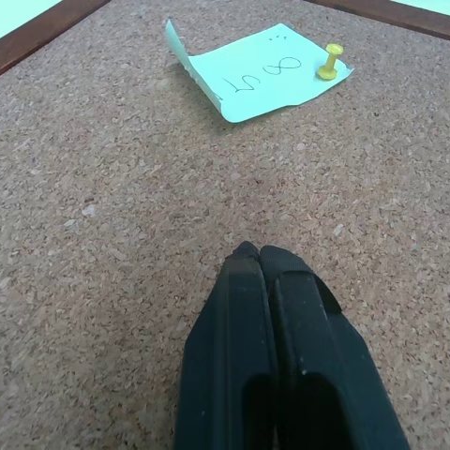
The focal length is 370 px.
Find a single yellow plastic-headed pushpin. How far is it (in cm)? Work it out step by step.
Location: (332, 63)
Opposite edges: (324, 80), (337, 44)
Size in the image = sqrt((337 - 324)**2 + (80 - 44)**2) = 38 px
Real size ~ 1.4 cm
Distance from the camera = focal length * real size / size in the image = 370 * 1.4 / 38 = 13.6 cm
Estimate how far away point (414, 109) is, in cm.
14.4
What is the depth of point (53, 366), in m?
0.089
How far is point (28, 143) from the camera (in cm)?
12.9
